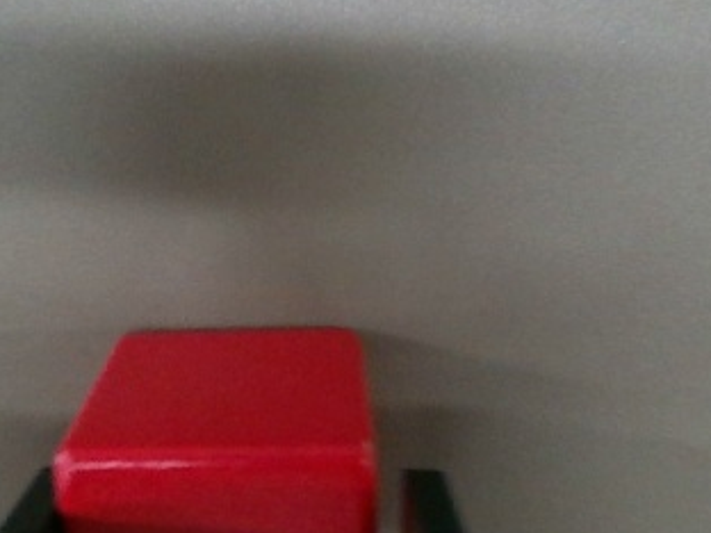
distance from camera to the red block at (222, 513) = 14 cm
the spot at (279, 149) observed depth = 17 cm
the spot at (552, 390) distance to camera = 19 cm
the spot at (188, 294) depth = 17 cm
